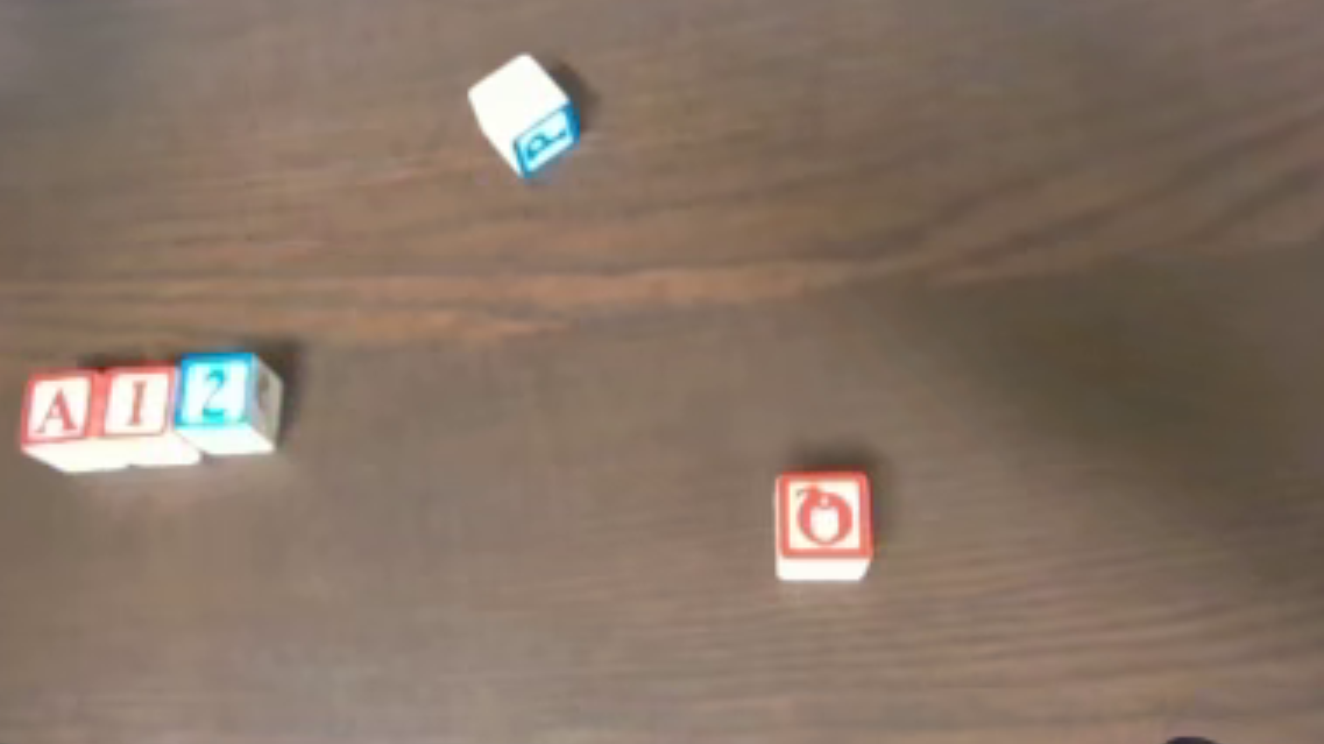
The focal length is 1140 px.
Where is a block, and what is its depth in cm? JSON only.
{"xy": [522, 106], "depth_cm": 45.1}
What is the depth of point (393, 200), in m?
0.480
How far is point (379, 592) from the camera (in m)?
0.423
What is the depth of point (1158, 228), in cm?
42.2
